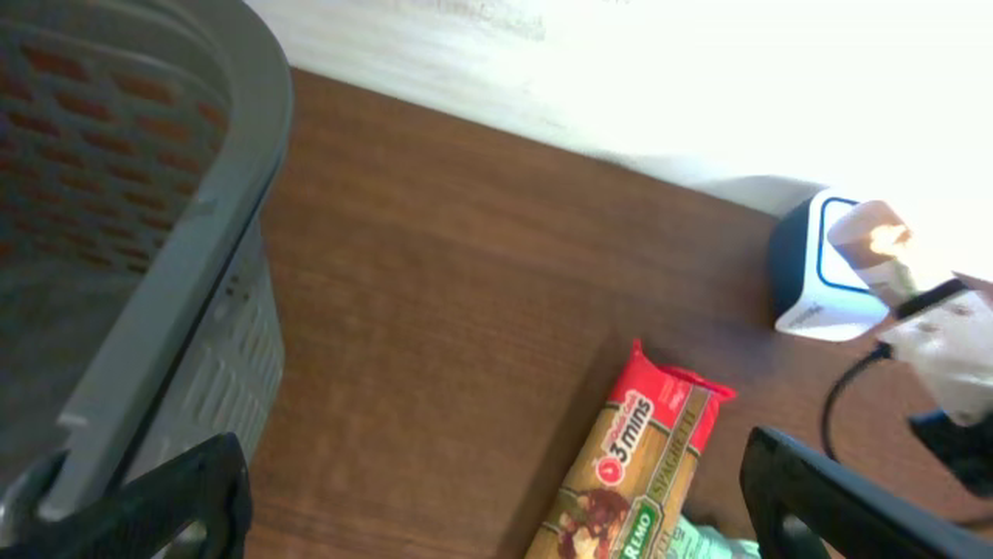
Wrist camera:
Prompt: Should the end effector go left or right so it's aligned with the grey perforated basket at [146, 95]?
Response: left

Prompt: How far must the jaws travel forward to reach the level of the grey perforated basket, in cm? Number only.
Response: 16.9

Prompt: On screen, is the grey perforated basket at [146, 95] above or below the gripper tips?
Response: above

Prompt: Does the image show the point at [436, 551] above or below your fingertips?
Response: below

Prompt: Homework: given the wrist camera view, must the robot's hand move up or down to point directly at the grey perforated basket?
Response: up

